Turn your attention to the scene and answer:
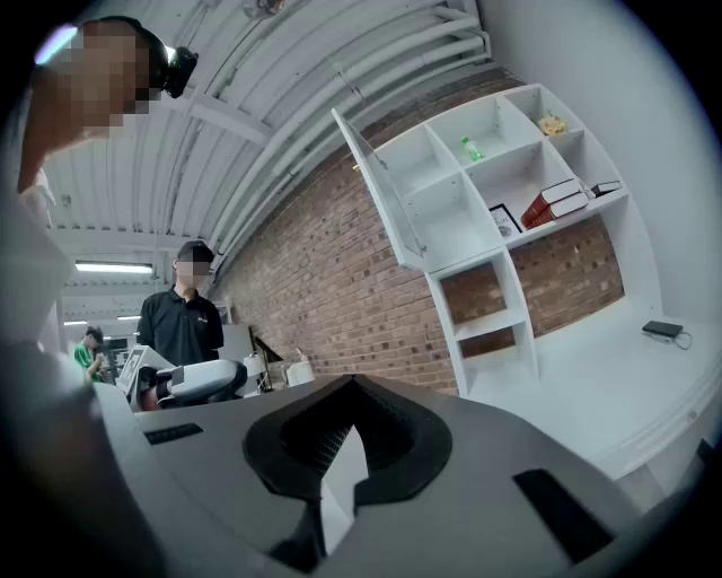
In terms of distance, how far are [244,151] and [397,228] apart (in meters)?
1.841

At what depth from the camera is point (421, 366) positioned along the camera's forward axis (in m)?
0.901

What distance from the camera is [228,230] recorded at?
5.757 feet

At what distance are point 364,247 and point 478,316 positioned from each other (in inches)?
30.46

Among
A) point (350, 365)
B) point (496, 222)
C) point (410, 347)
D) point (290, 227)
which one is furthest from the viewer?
point (290, 227)

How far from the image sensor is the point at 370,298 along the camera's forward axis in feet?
3.513

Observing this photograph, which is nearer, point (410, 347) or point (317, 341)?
point (410, 347)

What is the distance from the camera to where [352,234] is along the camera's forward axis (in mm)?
1132

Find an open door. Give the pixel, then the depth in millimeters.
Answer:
[377, 185], 409 millimeters

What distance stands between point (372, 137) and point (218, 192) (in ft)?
5.813

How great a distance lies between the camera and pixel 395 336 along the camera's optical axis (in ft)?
3.235

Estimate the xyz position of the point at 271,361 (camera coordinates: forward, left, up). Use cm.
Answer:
(120.8, 69.3, -57.3)

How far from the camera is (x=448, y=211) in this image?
743 millimetres

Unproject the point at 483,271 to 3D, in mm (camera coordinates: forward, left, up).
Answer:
(732, -619, 91)

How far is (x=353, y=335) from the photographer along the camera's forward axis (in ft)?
3.743

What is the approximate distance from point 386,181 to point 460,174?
295 millimetres

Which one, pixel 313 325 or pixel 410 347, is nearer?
pixel 410 347

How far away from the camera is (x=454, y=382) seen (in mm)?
801
